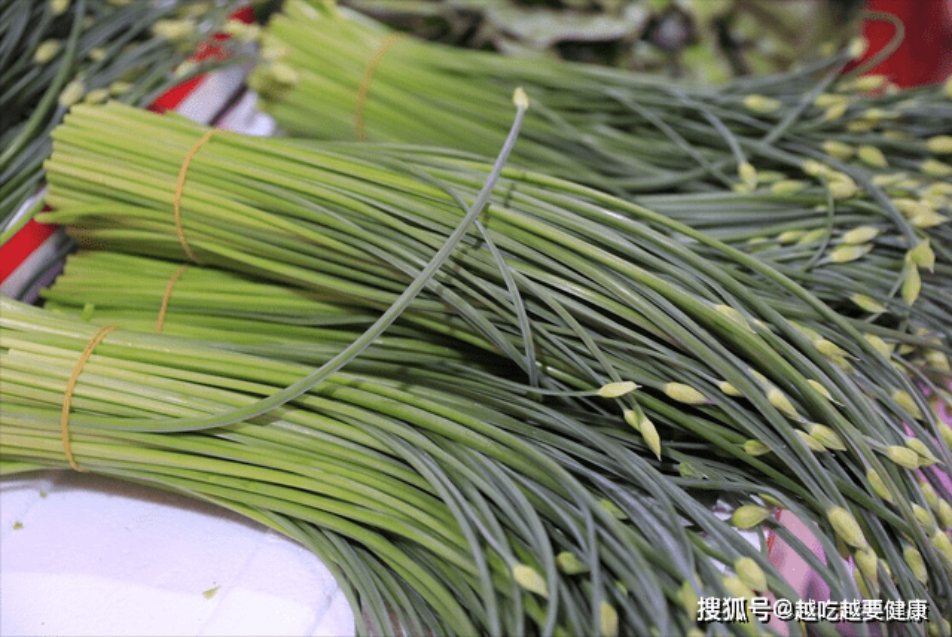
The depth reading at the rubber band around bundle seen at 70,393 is 42.5 cm.
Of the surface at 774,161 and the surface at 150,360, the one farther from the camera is the surface at 774,161.
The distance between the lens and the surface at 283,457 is 41.0 cm.
